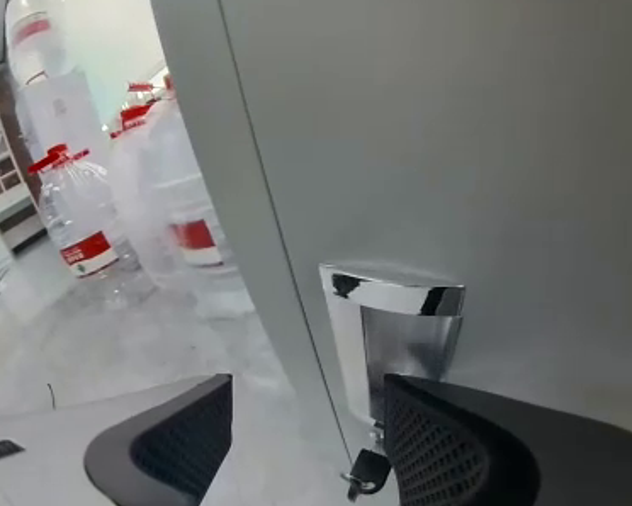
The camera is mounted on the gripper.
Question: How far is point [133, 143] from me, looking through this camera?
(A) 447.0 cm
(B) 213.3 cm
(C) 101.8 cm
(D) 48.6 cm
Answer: (D) 48.6 cm

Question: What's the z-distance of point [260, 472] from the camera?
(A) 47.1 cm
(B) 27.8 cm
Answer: (B) 27.8 cm

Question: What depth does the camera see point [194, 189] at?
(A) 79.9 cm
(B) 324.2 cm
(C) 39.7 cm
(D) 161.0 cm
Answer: (C) 39.7 cm

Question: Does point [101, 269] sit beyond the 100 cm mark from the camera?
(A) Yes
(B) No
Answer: (B) No

